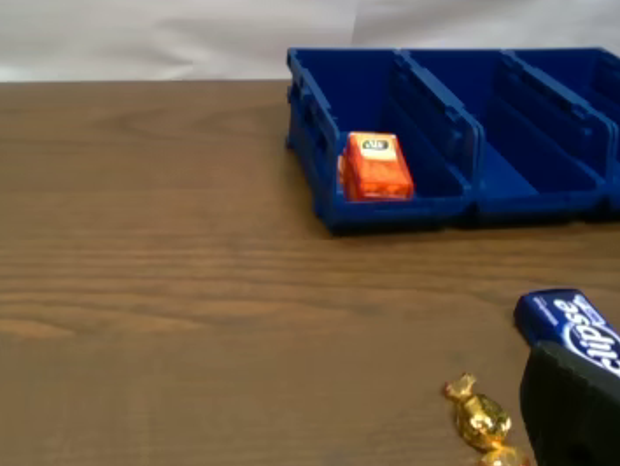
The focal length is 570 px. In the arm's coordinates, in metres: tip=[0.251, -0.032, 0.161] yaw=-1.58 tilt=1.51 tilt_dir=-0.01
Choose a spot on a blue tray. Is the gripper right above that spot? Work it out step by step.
Blue tray: at (547, 134)
Where the gripper would land: below the image
Error right in the image ≈ 0.228 m
Error up in the image ≈ 0.342 m
Image right, in the arm's axes = (cos(yaw), sin(yaw)) = (cos(-1.58), sin(-1.58)) = (-0.009, -1.000)
Image up, in the arm's axes = (-sin(yaw), cos(yaw)) = (1.000, -0.009)
Move = error right × image right + error up × image up = 0.228 × (-0.009, -1.000) + 0.342 × (1.000, -0.009) = (0.340, -0.231) m
New position = tip + move = (0.251, -0.032) + (0.340, -0.231) = (0.591, -0.263) m
Length of the move = √(0.340² + (-0.231)²) = 0.411 m
Lined up (within 0.02 m)? 0.411 ≥ 0.02, so no
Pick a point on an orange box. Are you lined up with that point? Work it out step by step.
Orange box: at (375, 177)
Where the gripper would land: below the image
Error right in the image ≈ 0.086 m
Error up in the image ≈ 0.271 m
Image right, in the arm's axes = (cos(yaw), sin(yaw)) = (cos(-1.58), sin(-1.58)) = (-0.009, -1.000)
Image up, in the arm's axes = (-sin(yaw), cos(yaw)) = (1.000, -0.009)
Move = error right × image right + error up × image up = 0.086 × (-0.009, -1.000) + 0.271 × (1.000, -0.009) = (0.270, -0.088) m
New position = tip + move = (0.251, -0.032) + (0.270, -0.088) = (0.521, -0.120) m
Length of the move = √(0.270² + (-0.088)²) = 0.284 m
Lined up (within 0.02 m)? 0.284 ≥ 0.02, so no
